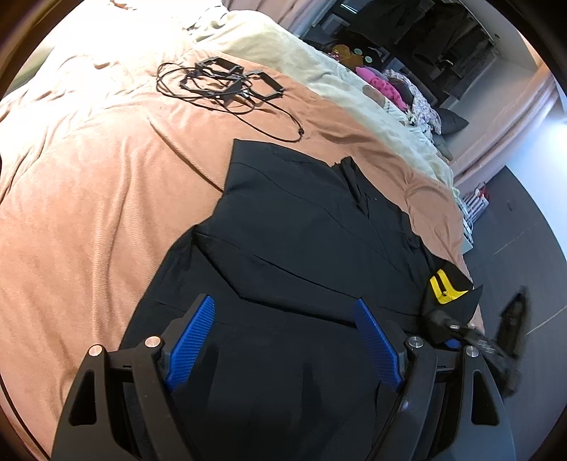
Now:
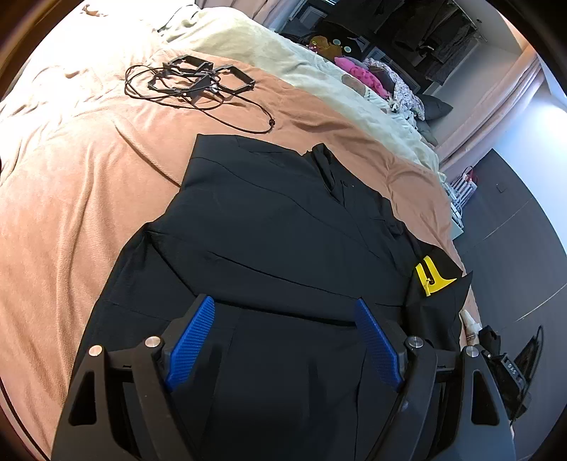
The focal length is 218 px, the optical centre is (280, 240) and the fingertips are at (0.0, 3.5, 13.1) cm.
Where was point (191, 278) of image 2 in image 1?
[238, 281]
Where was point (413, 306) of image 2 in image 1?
[427, 315]
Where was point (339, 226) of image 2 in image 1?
[365, 237]
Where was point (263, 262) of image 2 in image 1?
[302, 268]
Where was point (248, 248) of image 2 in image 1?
[289, 254]
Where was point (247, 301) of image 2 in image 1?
[289, 304]
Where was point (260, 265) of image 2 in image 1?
[301, 271]
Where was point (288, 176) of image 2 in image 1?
[320, 187]
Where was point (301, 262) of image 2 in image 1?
[334, 270]
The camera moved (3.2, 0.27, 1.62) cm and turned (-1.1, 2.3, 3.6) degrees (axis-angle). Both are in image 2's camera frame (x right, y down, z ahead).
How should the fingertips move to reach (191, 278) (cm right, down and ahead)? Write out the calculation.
Same point in image 1: (238, 281)
Lens distortion: too large to triangulate
Estimated depth ≈ 17.2 cm
Right of the camera ≈ -7.5 cm
Down from the camera ≈ 3.3 cm
From the fingertips = (right, down, depth) - fingertips = (-7.5, 3.3, 17.2) - (0.0, 3.5, 13.1) = (-7.5, -0.2, 4.1) cm
Is that point where the fingertips would close? no
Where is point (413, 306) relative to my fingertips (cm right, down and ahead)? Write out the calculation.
Same point in image 1: (427, 315)
Lens distortion: too large to triangulate
Estimated depth ≈ 26.8 cm
Right of the camera ≈ 19.5 cm
Down from the camera ≈ 9.7 cm
From the fingertips = (right, down, depth) - fingertips = (19.5, 9.7, 26.8) - (0.0, 3.5, 13.1) = (19.5, 6.2, 13.7) cm
Is that point where the fingertips would close? no
